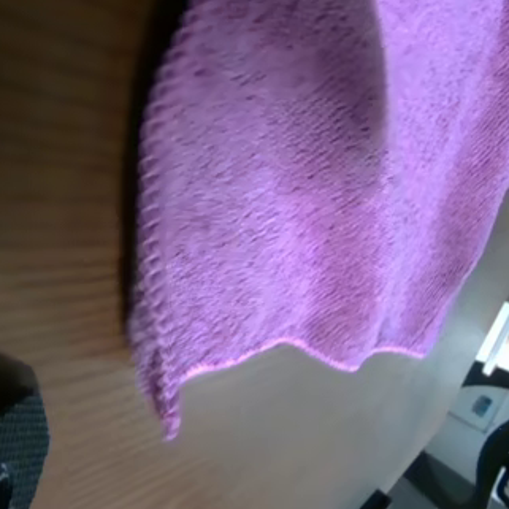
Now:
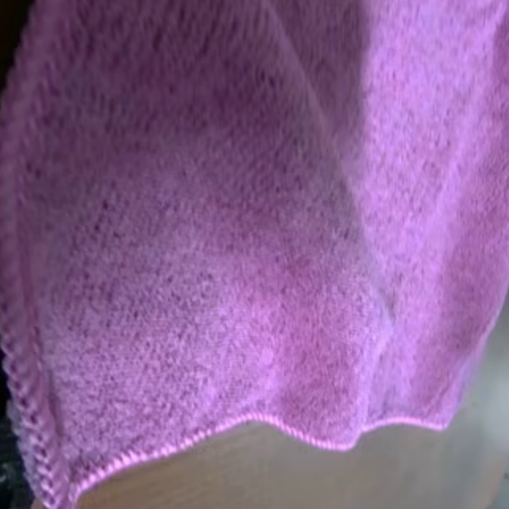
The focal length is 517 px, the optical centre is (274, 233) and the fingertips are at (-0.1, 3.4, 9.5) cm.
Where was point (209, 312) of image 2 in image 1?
[272, 245]
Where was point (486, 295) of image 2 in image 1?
[471, 239]
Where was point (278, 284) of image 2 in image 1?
[328, 222]
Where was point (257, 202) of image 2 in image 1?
[329, 149]
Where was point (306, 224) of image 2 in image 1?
[365, 169]
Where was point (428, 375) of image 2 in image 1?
[417, 309]
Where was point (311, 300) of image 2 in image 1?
[354, 236]
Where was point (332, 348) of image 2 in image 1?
[363, 279]
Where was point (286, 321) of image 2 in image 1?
[327, 255]
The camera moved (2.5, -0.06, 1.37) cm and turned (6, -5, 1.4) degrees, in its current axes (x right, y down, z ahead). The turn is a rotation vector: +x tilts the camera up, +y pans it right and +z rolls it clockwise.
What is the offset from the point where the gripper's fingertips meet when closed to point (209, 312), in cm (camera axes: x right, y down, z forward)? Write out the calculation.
Match in image 1: (272, 245)
Lens distortion: small
Without the rotation = (272, 245) rotated by (-6, 5, -1.4) degrees = (318, 299)
Shift in x = 318 - 209 = 109 px
Pixels from centre = 318 - 274 = 44 px
Depth = (focal length * move right - pixels from centre * move ahead) / shift = (517 * 2.5 - 44 * 1.37) / 109 = (1292.5 - 60.28) / 109 = 1232.22 / 109 = 11.3 cm
Right of the camera = (x - centre x) * depth / focal length = (209 - 274) * 11.3 / 517 = -1.4 cm
Down from the camera = (y - centre y) * depth / focal length = (312 - 233) * 11.3 / 517 = 1.7 cm
Offset = (right, down, depth) - fingertips = (-1.4, 1.7, 11.3) - (-0.1, 3.4, 9.5) = (-1.3, -1.7, 1.8) cm
Between the fingers? no
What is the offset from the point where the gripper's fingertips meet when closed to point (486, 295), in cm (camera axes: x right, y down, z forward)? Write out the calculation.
Match in image 1: (471, 239)
Lens distortion: small
Without the rotation = (471, 239) rotated by (-6, 5, -1.4) degrees = (527, 289)
Shift in x = 527 - 486 = 41 px
Pixels from centre = 527 - 274 = 253 px
Depth = (focal length * move right - pixels from centre * move ahead) / shift = (517 * 2.5 - 253 * 1.37) / 41 = (1292.5 - 346.61) / 41 = 945.89 / 41 = 23.1 cm
Right of the camera = (x - centre x) * depth / focal length = (486 - 274) * 23.1 / 517 = 9.5 cm
Down from the camera = (y - centre y) * depth / focal length = (295 - 233) * 23.1 / 517 = 2.8 cm
Offset = (right, down, depth) - fingertips = (9.5, 2.8, 23.1) - (-0.1, 3.4, 9.5) = (9.6, -0.6, 13.6) cm
Between the fingers? no
